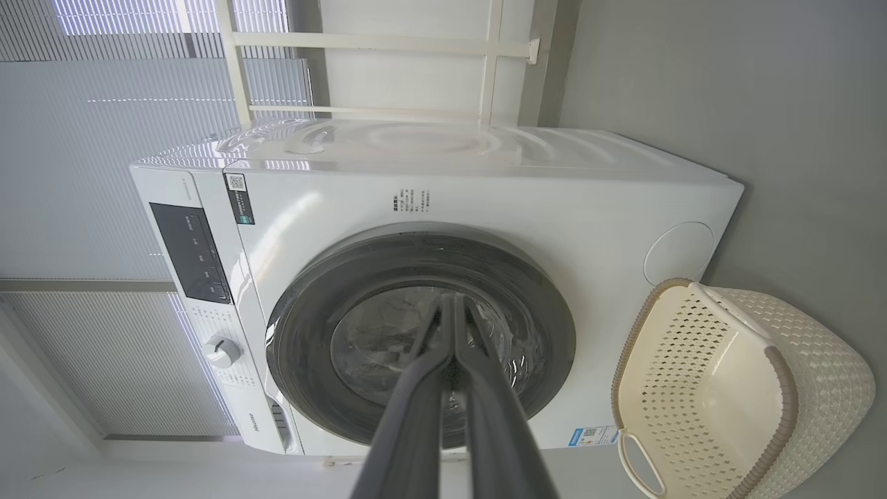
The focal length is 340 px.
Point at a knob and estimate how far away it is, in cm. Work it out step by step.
Position in the image: (220, 348)
Endpoints: (209, 340), (233, 363)
Apparent size = sqrt((233 - 209)^2 + (363 - 340)^2) = 33 px
Physical size: about 5.3 cm
Distance from the camera = focal length * physical size / apparent size = 340 * 5.3 / 33 = 54.6 cm
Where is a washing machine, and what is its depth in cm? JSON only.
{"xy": [330, 220], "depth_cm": 44.4}
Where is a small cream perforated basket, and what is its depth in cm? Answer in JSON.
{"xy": [731, 364], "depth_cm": 49.4}
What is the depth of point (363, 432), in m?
0.63
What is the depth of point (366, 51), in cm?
122.1
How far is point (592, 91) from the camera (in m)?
0.91
